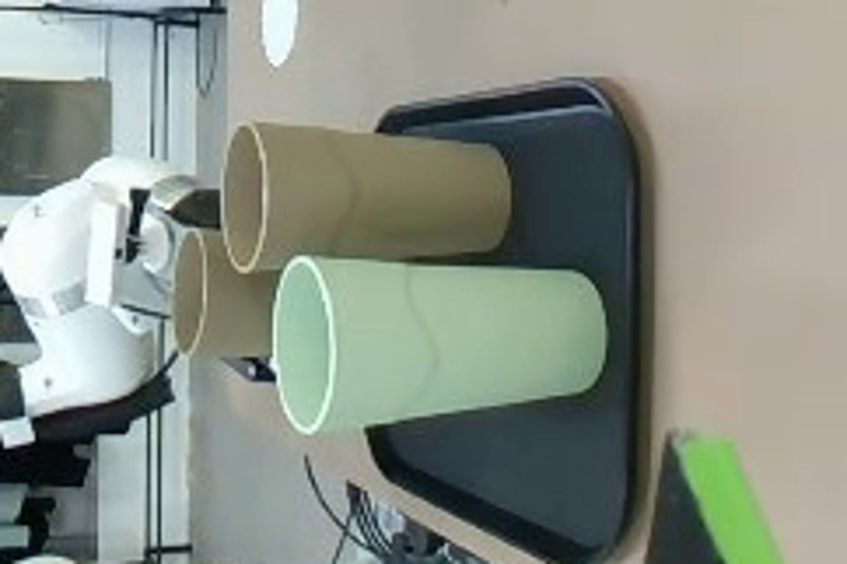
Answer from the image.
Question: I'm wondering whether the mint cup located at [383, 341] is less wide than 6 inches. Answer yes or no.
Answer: yes

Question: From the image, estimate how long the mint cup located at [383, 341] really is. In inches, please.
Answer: 6.8 inches

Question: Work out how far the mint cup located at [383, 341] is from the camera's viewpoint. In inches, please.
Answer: 22.9 inches

